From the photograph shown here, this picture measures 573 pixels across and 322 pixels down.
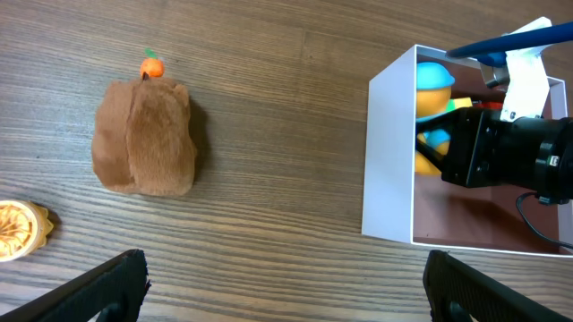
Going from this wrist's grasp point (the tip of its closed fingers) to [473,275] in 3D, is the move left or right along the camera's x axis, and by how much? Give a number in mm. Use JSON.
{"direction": "right", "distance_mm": 48}

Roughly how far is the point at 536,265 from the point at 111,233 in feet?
1.710

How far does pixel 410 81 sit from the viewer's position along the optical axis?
0.906 feet

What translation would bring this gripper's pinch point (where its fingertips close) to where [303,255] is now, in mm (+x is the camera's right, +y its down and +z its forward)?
(19, 69, 224)

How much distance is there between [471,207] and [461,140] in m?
0.184

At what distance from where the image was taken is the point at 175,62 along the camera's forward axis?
31.9cm

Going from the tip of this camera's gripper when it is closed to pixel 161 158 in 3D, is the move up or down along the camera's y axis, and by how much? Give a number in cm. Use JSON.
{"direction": "up", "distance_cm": 3.6}

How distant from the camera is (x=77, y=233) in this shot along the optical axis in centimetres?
27.4

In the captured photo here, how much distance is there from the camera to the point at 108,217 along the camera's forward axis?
11.09 inches

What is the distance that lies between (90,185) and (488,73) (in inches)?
15.05

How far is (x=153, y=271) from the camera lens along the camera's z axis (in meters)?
0.284

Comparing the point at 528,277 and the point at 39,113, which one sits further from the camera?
the point at 528,277

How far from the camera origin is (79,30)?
0.301 meters

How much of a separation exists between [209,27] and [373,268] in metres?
0.338

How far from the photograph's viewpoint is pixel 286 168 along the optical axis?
0.329 meters

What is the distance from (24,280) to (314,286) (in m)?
0.274

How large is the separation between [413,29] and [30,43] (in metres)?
0.449

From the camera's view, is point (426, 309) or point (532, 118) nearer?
point (532, 118)

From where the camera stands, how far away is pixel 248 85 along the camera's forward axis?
0.333 m

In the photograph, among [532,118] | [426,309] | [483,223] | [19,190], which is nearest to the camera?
[532,118]

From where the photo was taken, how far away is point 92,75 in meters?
0.297

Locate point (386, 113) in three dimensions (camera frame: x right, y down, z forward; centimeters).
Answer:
(10.8, -5.3, 31.5)

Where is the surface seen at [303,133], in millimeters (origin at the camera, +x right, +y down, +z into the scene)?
(18, -33, 340)

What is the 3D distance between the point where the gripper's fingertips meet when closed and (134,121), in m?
0.178

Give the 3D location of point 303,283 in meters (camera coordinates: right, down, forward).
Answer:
(0.017, 0.132, 0.315)

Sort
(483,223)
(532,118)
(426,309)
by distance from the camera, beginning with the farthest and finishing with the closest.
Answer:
(483,223) > (426,309) > (532,118)

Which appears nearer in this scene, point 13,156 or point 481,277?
point 481,277
